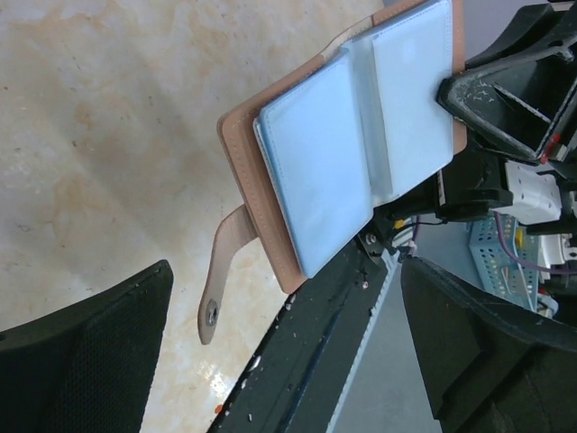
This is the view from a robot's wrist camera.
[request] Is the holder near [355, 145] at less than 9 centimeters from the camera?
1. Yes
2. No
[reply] 2.
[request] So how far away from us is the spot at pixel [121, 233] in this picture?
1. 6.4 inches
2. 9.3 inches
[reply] 2.
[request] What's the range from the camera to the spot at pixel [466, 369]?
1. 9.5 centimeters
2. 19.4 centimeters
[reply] 1.
